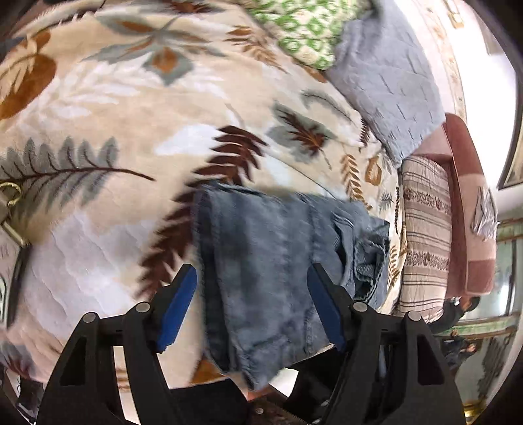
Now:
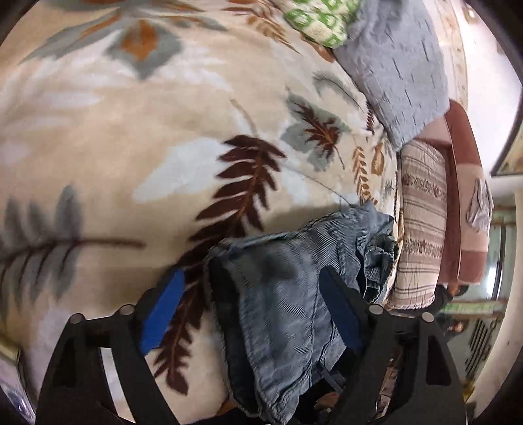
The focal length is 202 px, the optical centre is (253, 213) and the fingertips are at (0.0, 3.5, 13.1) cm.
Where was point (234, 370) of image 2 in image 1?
[210, 313]
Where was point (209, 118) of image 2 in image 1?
[209, 113]
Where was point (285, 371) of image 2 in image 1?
[258, 316]
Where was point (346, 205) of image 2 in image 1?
[332, 198]
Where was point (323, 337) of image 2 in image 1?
[301, 297]
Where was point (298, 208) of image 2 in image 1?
[281, 188]
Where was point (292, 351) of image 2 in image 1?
[266, 296]
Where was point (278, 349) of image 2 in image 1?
[251, 290]
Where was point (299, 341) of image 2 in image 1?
[274, 289]
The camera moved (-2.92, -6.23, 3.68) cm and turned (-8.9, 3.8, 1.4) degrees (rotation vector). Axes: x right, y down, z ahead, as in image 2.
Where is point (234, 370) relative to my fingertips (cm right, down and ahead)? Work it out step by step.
In image 1: (210, 313)
Lens distortion: too large to triangulate
Estimated depth ≈ 11.6 cm
Right of the camera ≈ -1.4 cm
Down from the camera ≈ 11.7 cm
Offset = (right, down, depth) - fingertips = (-1.4, 11.7, 11.6) - (0.0, 3.5, 13.1) = (-1.4, 8.2, -1.5) cm
Would closing now pinch that exact spot? no
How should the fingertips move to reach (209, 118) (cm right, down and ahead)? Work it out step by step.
In image 1: (209, 113)
Lens distortion: too large to triangulate
Estimated depth ≈ 12.7 cm
Right of the camera ≈ -3.0 cm
Down from the camera ≈ -6.6 cm
Offset = (right, down, depth) - fingertips = (-3.0, -6.6, 12.7) - (0.0, 3.5, 13.1) = (-3.0, -10.1, -0.4) cm
Would closing now pinch that exact spot? no
